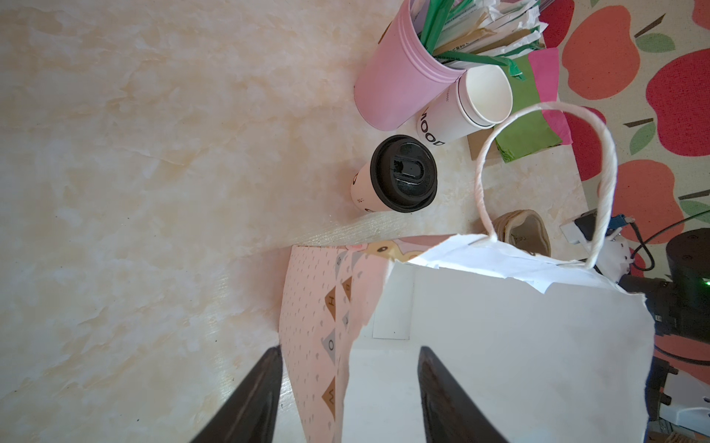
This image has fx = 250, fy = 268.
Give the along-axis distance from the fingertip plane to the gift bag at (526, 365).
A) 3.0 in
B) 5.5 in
A)
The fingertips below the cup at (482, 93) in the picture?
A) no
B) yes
B)
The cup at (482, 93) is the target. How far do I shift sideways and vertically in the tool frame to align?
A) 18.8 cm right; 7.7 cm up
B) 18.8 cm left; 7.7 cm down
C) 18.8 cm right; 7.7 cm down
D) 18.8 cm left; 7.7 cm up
A)
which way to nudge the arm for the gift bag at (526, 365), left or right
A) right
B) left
A)
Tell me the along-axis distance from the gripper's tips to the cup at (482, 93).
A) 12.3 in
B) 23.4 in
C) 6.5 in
A)
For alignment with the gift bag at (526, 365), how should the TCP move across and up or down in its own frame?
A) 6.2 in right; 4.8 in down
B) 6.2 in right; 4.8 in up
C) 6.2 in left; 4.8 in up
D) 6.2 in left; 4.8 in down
A)
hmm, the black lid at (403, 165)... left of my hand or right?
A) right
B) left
A)
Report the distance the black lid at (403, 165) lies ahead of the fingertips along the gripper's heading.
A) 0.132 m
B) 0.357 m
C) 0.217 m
C)
